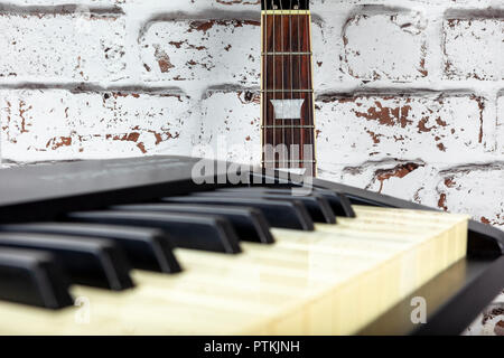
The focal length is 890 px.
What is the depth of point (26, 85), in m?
0.88
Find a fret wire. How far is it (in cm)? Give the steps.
Position in the image: (288, 161)
Edge pixels: (261, 161), (316, 161)
Apparent size = 316 - 261 = 55 px
Physical size: about 4.7 cm
Depth = focal length * physical size / apparent size = 890 * 4.7 / 55 = 76.1 cm
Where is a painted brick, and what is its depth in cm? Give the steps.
Position in the image: (401, 128)
Edge pixels: (318, 130), (482, 125)
Apparent size = sqrt((482 - 318)^2 + (130 - 125)^2) = 164 px
Physical size: about 16.2 cm
Depth = focal length * physical size / apparent size = 890 * 16.2 / 164 = 87.9 cm
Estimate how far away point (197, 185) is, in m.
0.60
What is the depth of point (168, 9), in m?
0.89
